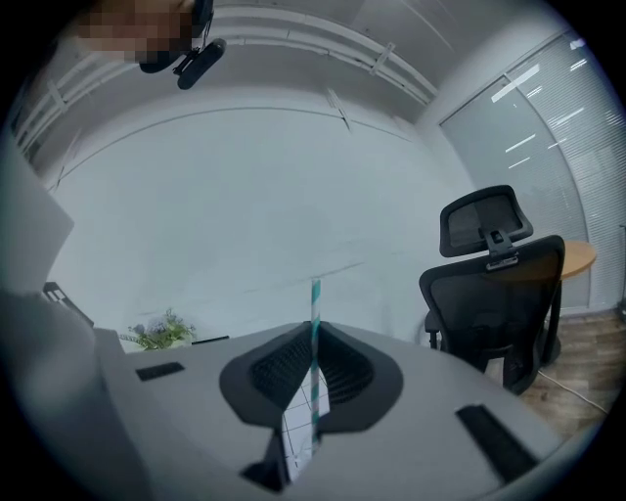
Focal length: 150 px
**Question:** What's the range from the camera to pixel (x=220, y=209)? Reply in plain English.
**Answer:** The camera is 56.1 cm from pixel (x=220, y=209).

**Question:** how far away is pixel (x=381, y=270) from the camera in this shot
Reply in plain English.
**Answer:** About 76.1 cm.

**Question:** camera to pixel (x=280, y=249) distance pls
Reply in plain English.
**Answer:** 61.3 cm.

